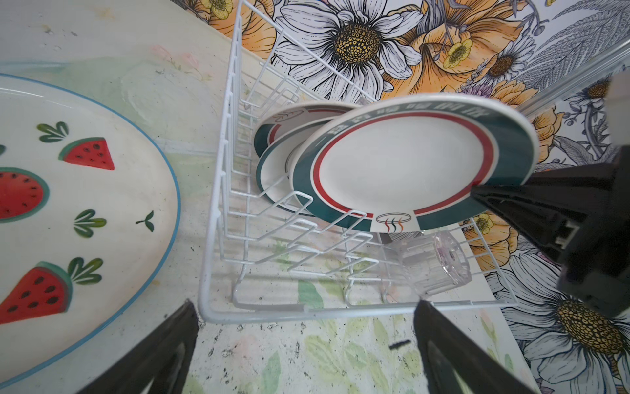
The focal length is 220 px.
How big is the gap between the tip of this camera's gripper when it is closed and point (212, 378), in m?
0.142

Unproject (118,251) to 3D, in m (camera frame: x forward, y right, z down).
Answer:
(0.172, -0.146, 0.045)

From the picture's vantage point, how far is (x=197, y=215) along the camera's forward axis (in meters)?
0.229

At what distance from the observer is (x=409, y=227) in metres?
0.263

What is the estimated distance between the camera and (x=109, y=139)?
0.203m

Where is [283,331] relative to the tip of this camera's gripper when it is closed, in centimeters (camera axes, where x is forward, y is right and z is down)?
(13.2, -2.3, 8.5)

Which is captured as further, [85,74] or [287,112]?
[85,74]

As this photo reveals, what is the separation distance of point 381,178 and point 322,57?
15.29 inches

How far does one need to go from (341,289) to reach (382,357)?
91 mm

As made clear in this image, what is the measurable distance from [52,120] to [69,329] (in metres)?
0.157

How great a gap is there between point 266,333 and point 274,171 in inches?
5.95

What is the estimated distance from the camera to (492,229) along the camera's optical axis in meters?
0.688

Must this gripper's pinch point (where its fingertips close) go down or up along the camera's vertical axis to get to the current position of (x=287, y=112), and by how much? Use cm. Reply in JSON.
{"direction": "up", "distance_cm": 11.9}

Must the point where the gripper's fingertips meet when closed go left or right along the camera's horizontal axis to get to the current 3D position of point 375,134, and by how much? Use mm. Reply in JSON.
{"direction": "right", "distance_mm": 57}

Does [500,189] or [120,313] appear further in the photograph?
[500,189]

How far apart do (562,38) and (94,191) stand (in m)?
0.926

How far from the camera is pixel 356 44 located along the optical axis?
0.487m

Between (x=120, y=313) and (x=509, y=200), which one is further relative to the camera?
(x=509, y=200)

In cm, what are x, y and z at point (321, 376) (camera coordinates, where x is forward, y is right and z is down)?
(22.7, 1.5, 17.9)

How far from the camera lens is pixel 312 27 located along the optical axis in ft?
1.488

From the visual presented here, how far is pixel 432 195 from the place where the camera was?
0.232 m

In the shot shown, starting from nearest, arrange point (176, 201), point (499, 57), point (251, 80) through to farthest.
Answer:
point (176, 201)
point (251, 80)
point (499, 57)

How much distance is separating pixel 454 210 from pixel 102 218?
1.068 ft

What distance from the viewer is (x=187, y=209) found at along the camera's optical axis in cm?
22.5

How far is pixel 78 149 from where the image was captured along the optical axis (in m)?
0.187

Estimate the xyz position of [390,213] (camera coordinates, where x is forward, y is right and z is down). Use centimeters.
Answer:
(25.7, 9.7, 2.6)

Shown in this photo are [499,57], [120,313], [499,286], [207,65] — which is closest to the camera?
[120,313]
